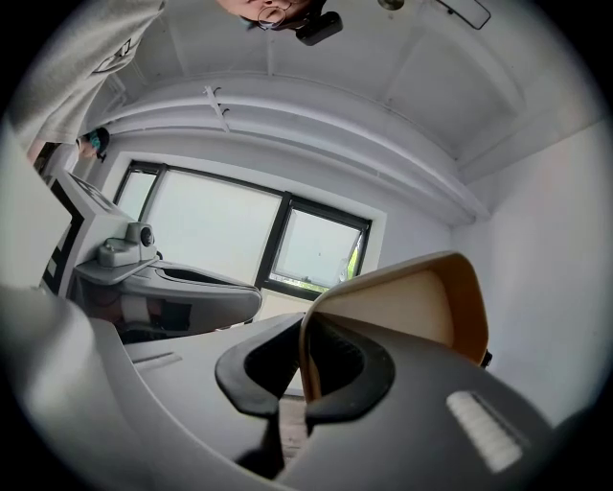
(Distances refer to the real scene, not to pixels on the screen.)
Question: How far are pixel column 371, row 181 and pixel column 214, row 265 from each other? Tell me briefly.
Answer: I get 1.69m.

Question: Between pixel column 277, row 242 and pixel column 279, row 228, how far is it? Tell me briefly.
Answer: Somewhere around 0.13m.

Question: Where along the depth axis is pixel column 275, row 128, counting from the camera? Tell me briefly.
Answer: I'd say 0.83m.

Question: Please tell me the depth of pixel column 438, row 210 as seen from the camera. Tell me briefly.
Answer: I'd estimate 1.14m.

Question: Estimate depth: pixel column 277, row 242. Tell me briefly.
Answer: Depth: 1.34m.

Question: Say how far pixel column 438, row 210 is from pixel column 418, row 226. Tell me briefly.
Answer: They're about 0.28m apart.

